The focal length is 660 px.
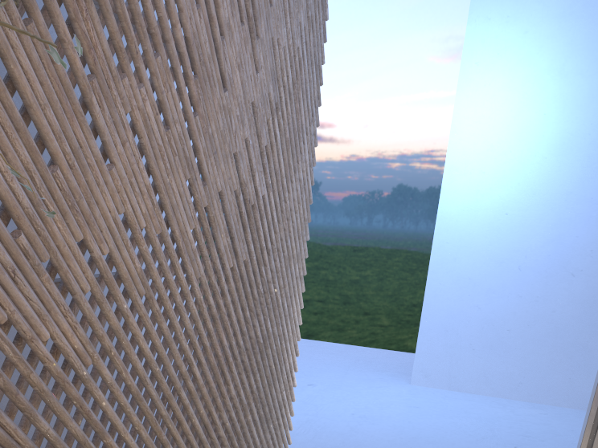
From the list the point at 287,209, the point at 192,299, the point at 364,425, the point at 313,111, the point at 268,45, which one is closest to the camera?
the point at 192,299

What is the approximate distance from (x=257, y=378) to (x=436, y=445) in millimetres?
3162

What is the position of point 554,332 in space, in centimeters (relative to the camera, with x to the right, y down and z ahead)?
(314, 127, 847)

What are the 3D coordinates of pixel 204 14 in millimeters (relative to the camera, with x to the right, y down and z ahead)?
(-350, -694, 2898)

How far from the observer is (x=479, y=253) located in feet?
29.0

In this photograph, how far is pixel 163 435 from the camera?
2.56 metres

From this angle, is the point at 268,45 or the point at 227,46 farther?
the point at 268,45

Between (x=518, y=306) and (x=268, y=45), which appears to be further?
(x=518, y=306)

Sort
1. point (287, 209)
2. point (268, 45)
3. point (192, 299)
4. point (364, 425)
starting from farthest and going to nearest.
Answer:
point (364, 425)
point (287, 209)
point (268, 45)
point (192, 299)

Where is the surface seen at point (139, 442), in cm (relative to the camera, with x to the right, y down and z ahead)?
(-63, 80, 250)

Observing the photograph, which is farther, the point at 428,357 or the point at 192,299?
the point at 428,357

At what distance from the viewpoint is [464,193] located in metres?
8.94

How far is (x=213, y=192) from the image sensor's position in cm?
303

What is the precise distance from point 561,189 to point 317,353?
13.7 feet

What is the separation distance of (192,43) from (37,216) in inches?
46.2

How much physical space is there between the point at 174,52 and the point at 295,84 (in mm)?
1653

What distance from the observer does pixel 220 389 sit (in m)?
3.27

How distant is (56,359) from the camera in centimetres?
195

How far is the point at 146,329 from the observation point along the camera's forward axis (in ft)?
8.04

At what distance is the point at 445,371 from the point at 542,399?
126cm

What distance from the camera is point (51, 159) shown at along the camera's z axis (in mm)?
1917

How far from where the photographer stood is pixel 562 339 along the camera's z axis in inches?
332

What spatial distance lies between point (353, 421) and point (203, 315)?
437 centimetres
